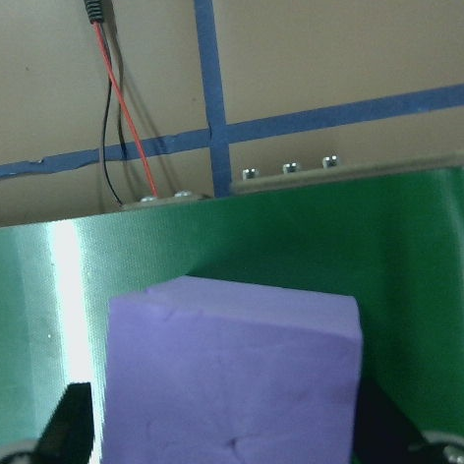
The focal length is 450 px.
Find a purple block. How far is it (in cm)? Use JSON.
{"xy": [235, 373], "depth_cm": 12.3}
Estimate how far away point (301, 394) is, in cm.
12.0
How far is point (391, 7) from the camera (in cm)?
21.3
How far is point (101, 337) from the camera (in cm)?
17.9
